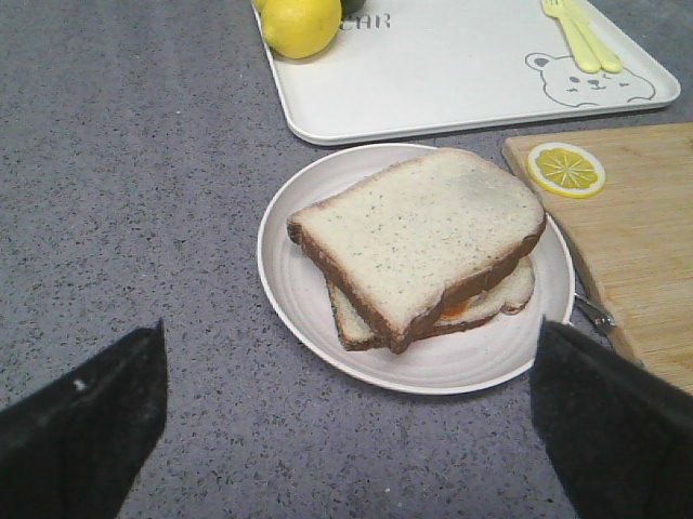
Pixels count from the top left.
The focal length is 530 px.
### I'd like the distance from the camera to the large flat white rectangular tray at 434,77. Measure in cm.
Depth: 50.9 cm.

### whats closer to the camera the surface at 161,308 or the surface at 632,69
The surface at 161,308, by the look of it.

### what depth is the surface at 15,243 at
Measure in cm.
The surface at 15,243 sits about 34.9 cm away.

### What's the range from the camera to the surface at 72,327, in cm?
The camera is 31.1 cm from the surface at 72,327.

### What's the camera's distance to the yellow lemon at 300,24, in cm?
Roughly 47.5 cm.

